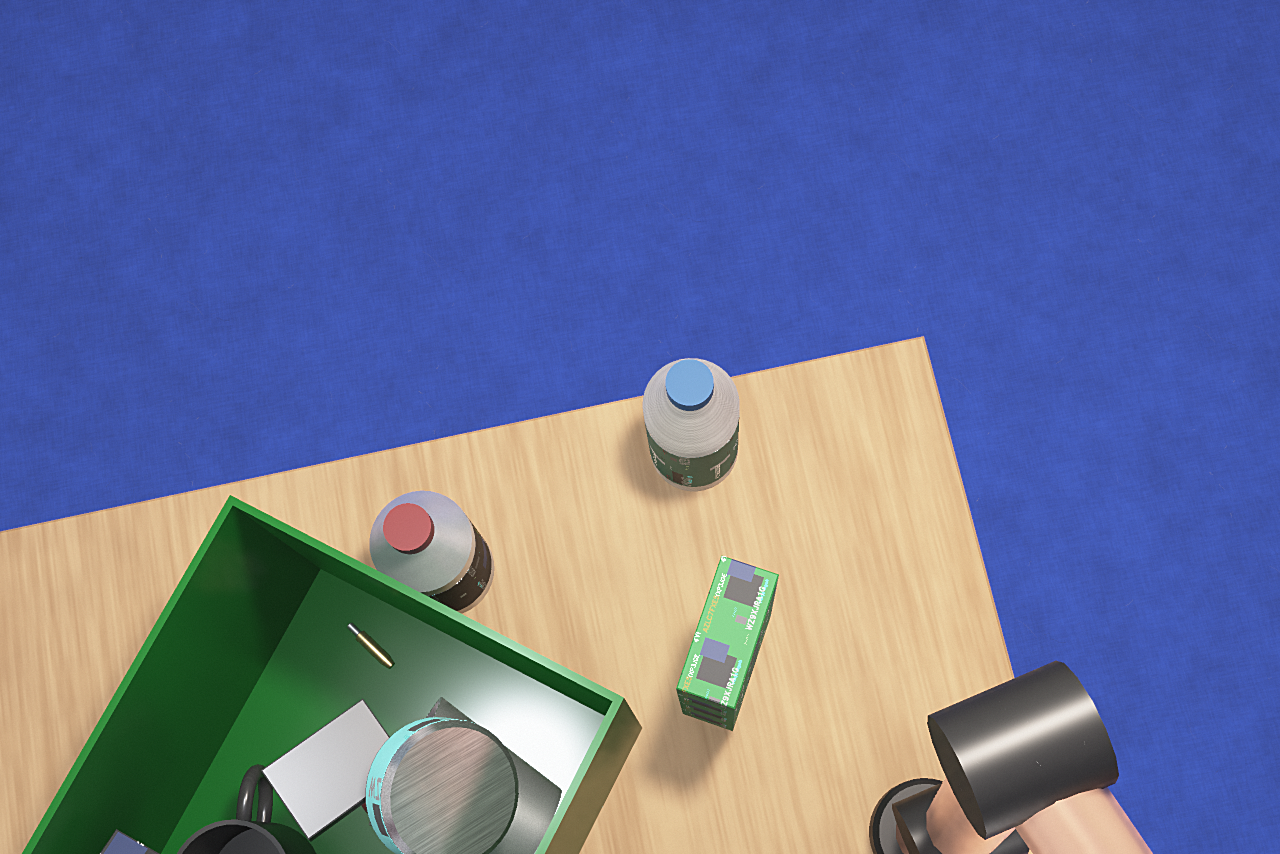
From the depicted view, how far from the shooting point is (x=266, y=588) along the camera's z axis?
42.36 inches

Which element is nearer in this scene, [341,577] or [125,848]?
[125,848]

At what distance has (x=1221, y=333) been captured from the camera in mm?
2021

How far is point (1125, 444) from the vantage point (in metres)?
1.991

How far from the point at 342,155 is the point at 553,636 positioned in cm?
116.0

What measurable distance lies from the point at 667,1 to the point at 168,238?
0.725 meters

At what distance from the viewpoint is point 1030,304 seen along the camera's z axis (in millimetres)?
2042

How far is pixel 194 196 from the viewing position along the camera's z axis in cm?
213.5

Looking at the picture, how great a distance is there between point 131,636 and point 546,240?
3.409ft

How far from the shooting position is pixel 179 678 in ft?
3.287

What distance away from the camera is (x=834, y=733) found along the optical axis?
1.121 m

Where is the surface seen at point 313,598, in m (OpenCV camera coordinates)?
(-0.232, 0.122, 1.160)

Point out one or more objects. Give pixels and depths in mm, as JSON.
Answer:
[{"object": "bottle", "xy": [692, 423], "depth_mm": 1036}, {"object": "plug", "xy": [371, 646], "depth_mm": 1140}]

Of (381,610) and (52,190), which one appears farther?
(52,190)

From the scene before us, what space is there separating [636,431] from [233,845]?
15.72 inches

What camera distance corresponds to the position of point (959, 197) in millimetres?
2083

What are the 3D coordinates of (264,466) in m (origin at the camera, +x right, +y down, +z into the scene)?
(-0.468, 0.049, 2.037)

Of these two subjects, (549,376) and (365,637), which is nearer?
(365,637)
